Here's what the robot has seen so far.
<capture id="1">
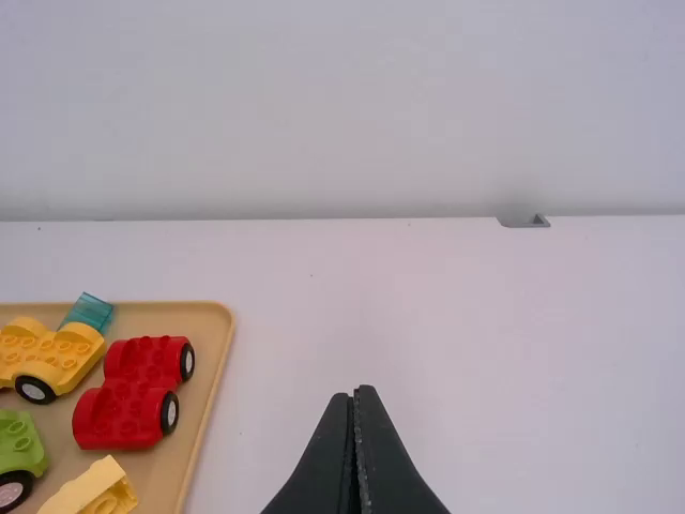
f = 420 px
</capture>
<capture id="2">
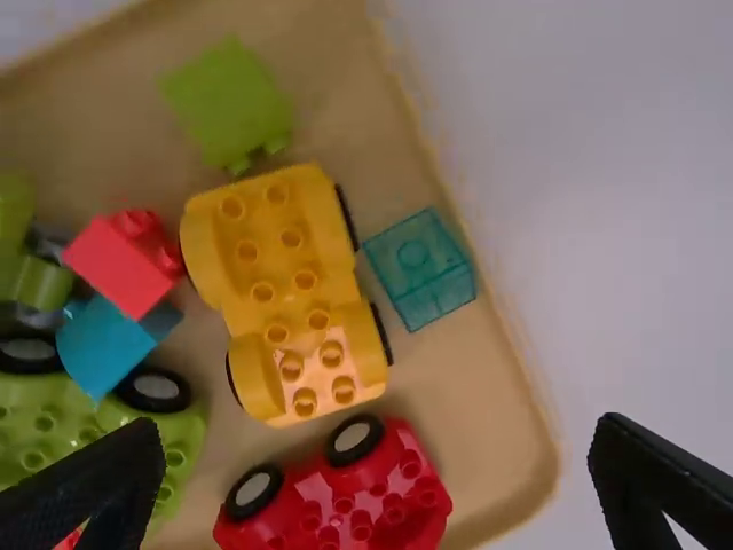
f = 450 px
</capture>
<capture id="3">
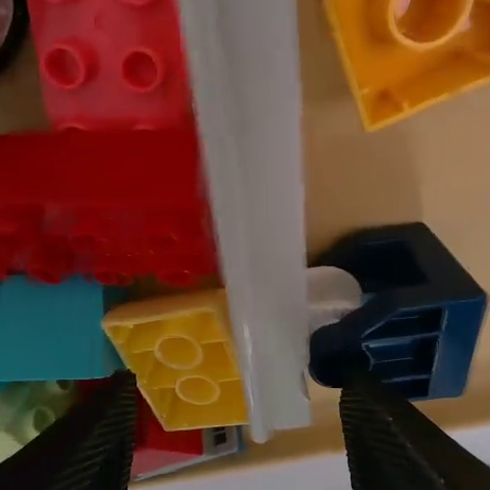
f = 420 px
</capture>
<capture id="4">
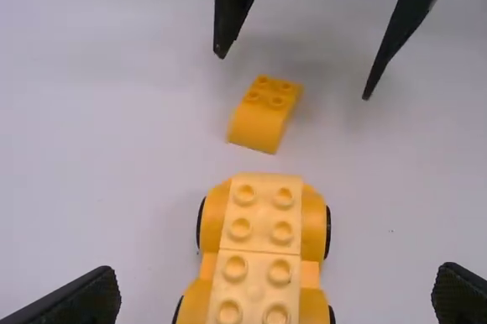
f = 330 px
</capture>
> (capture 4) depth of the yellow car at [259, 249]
About 12.7 cm
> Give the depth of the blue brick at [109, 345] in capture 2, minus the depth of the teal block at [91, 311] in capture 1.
-21.9 cm
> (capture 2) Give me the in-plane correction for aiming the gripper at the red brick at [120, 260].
Left: 8.5 cm and up: 1.3 cm
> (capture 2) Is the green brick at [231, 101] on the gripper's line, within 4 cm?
No
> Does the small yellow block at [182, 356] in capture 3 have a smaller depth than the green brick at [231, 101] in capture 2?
Yes
